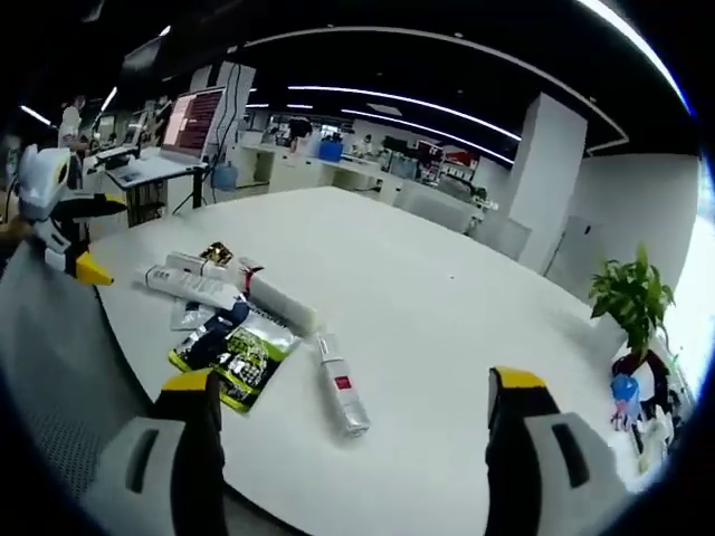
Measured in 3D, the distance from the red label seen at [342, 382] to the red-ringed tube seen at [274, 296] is 6.0 inches.
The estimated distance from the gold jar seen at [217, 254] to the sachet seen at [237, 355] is 8.4 inches.
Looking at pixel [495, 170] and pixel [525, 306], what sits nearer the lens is pixel [525, 306].
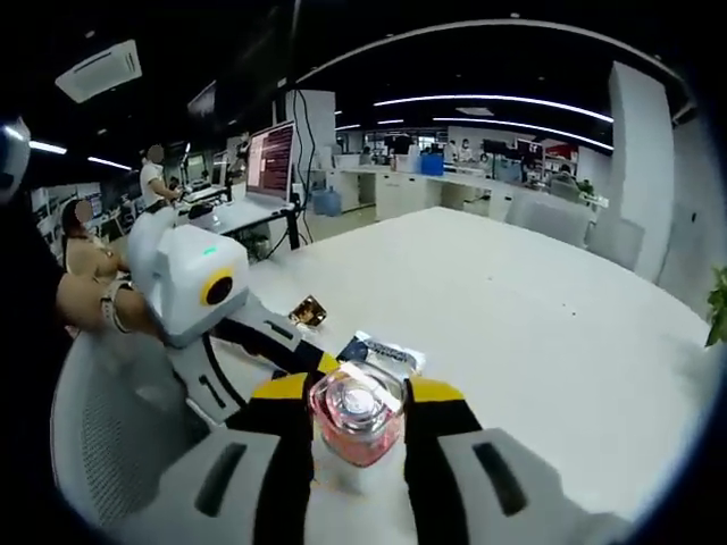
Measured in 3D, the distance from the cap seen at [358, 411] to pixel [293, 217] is 30.7 inches.
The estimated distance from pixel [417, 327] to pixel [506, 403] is 7.4 inches.
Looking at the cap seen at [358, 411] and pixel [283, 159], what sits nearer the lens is the cap seen at [358, 411].
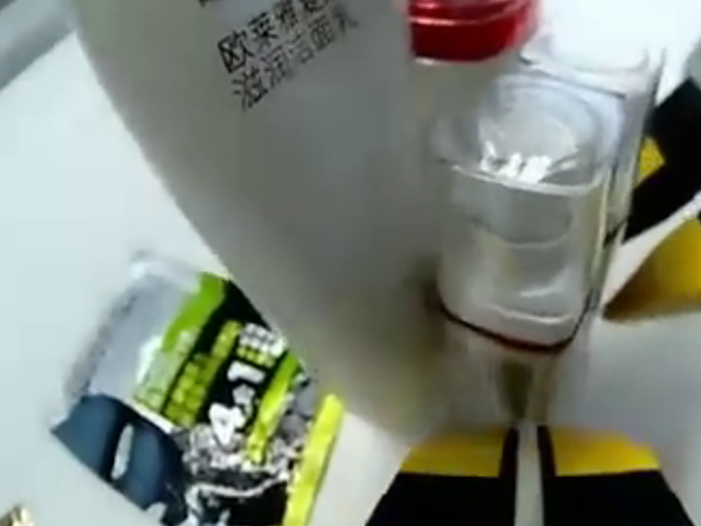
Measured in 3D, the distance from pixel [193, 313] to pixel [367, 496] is 4.6 inches.
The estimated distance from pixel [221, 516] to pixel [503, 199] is 6.2 inches.
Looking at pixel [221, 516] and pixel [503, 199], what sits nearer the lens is pixel [503, 199].
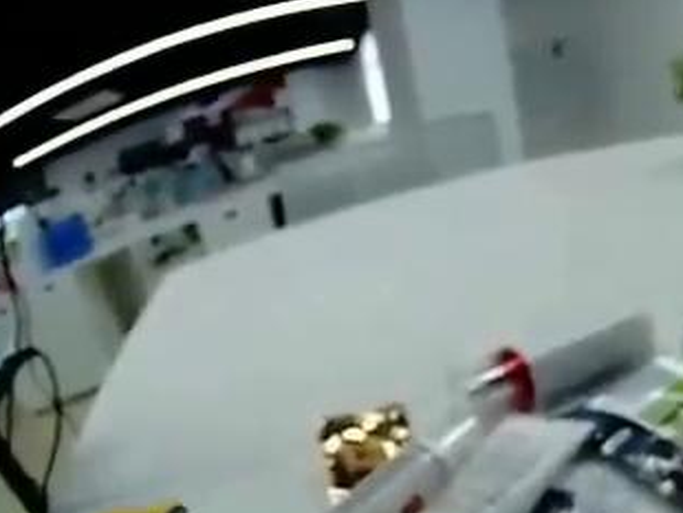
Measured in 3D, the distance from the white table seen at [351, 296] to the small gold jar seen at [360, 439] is 12.3 inches.
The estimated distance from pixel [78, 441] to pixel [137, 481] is 5.9 inches.
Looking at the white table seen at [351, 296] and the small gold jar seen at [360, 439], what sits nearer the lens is the small gold jar.
